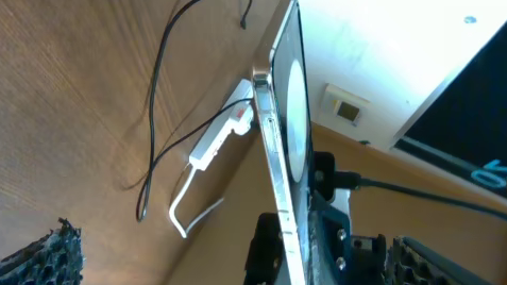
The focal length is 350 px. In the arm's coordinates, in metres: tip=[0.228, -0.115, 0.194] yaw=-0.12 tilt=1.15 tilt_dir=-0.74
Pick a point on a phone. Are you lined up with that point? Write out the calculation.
Phone: at (279, 72)
Going straight down, the gripper lands: left of the image
Offset right in the image ~ 0.060 m
Offset up in the image ~ 0.005 m
Image right, in the arm's axes = (cos(yaw), sin(yaw)) = (cos(-0.12), sin(-0.12)) = (0.993, -0.120)
Image up, in the arm's axes = (-sin(yaw), cos(yaw)) = (0.120, 0.993)
Move = offset right * image right + offset up * image up = 0.060 * (0.993, -0.120) + 0.005 * (0.120, 0.993) = (0.060, -0.002) m
New position = tip + move = (0.228, -0.115) + (0.060, -0.002) = (0.288, -0.117) m
Distance to move = sqrt(0.060**2 + (-0.002)**2) = 0.060 m
Lined up (within 0.02 m)? 0.060 >= 0.02, so no
